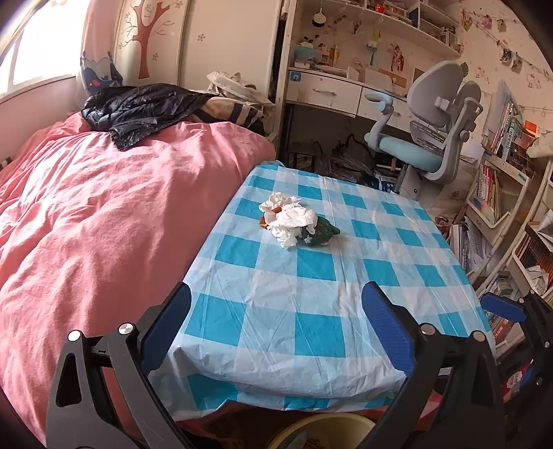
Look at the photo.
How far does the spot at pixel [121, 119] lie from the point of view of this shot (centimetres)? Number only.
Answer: 58.5
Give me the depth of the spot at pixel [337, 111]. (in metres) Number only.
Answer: 1.029
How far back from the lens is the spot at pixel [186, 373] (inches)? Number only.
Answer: 6.5
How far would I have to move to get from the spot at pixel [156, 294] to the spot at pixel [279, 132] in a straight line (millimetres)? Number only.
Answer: 1075
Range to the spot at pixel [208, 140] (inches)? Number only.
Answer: 20.7
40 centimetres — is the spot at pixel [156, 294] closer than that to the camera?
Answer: Yep.
